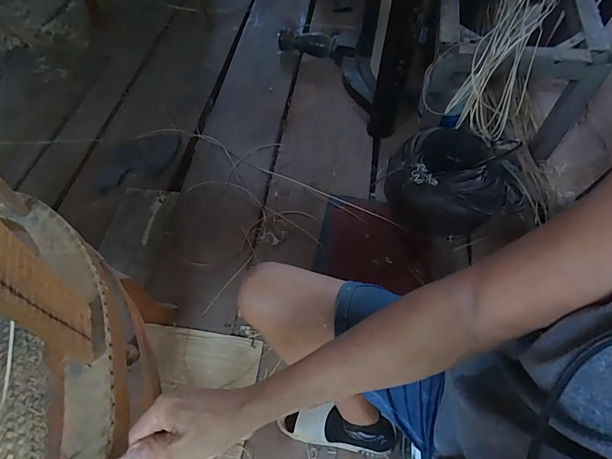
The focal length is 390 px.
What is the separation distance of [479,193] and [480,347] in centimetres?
67.8

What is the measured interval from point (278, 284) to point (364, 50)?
1084 mm

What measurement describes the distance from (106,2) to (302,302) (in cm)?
163.9

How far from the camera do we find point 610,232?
0.24m

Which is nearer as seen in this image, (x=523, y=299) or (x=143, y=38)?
(x=523, y=299)

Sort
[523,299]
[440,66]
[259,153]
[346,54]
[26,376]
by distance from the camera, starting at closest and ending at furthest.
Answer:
1. [523,299]
2. [26,376]
3. [440,66]
4. [259,153]
5. [346,54]

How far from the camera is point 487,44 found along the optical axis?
0.89 metres

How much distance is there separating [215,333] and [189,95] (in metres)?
0.88

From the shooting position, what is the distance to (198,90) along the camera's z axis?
139.3cm

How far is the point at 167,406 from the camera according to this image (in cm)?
35.9

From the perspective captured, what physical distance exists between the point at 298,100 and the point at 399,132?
14.43 inches

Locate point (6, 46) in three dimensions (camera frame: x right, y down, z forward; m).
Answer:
(-1.139, -0.695, 1.468)

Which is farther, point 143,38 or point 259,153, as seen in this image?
point 143,38

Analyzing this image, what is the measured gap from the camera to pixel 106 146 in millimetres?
1159

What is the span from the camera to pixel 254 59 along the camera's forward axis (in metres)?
1.35

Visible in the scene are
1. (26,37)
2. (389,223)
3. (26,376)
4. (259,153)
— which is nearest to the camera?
(26,376)

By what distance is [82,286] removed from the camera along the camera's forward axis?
44.5 cm

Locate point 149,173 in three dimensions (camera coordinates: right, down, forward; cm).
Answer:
(-48.3, -17.3, 119.6)

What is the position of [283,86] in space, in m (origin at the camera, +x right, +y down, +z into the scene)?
(-0.077, -0.486, 1.313)

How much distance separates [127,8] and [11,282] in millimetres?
1584

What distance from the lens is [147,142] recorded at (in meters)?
1.20

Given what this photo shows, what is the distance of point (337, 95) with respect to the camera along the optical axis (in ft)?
4.29

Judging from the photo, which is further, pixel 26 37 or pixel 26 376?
pixel 26 37
